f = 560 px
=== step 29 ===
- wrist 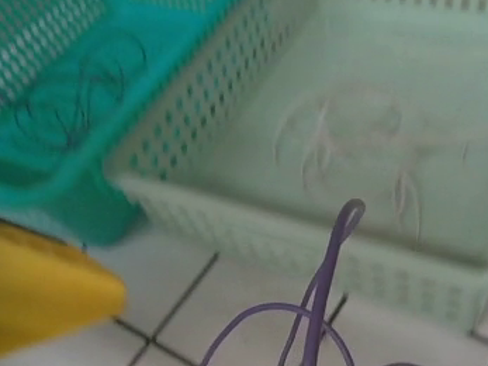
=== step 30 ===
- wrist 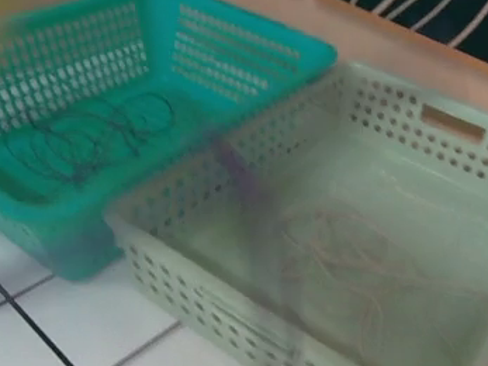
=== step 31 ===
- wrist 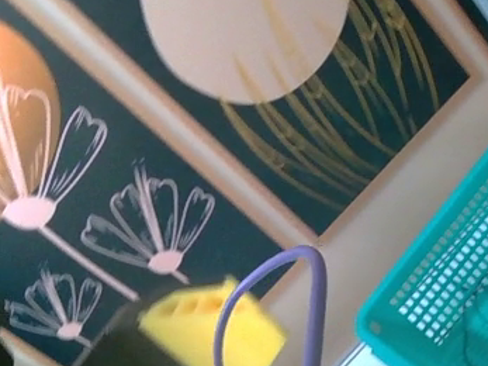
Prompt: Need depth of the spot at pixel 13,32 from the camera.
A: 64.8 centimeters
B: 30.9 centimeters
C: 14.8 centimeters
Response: A

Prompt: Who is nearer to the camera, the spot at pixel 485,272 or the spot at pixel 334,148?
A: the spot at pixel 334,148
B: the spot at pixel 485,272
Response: B

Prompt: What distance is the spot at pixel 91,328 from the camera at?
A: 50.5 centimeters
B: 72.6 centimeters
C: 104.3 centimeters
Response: B

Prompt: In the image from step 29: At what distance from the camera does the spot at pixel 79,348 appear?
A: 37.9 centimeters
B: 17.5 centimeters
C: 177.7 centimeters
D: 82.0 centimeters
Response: A

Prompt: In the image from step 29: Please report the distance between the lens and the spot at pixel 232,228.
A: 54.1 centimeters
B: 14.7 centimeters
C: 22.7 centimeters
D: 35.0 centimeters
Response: D

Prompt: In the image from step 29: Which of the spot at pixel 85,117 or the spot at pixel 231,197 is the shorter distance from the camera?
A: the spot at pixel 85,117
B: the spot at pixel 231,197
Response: B

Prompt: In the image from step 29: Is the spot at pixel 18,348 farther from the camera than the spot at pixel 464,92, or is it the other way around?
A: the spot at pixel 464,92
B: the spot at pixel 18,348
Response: A

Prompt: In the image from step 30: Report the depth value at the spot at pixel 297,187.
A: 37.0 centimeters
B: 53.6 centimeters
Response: B

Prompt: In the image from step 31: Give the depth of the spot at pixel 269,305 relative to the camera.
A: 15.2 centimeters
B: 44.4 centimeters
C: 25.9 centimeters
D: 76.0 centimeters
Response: D

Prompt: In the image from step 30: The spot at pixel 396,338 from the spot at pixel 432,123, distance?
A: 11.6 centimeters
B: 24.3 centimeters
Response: B

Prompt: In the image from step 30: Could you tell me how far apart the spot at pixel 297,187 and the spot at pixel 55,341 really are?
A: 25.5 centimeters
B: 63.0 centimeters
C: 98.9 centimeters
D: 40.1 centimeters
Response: A

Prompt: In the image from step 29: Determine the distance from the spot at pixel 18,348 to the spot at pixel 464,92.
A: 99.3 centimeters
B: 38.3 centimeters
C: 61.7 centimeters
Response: B

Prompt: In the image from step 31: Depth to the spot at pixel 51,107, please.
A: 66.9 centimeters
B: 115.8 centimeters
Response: A

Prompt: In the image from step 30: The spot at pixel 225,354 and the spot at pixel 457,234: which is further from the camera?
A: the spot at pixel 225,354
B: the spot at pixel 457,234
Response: B

